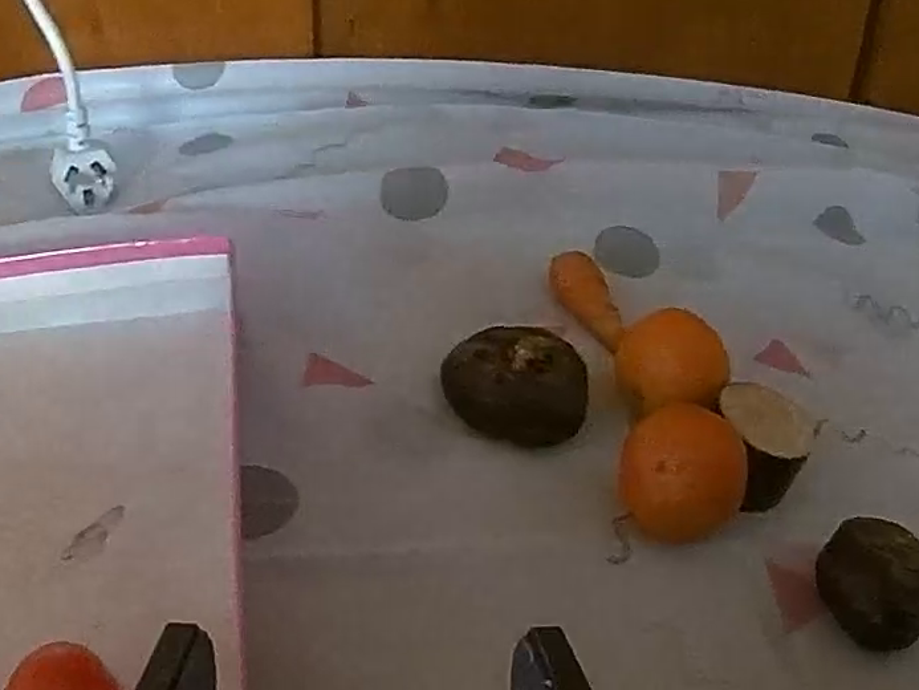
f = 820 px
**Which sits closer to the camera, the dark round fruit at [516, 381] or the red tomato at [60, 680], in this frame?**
red tomato

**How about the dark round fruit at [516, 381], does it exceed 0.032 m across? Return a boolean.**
True

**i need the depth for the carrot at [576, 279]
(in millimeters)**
311

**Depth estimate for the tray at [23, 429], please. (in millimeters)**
253

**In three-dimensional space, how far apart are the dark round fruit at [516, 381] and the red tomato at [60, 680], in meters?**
0.159

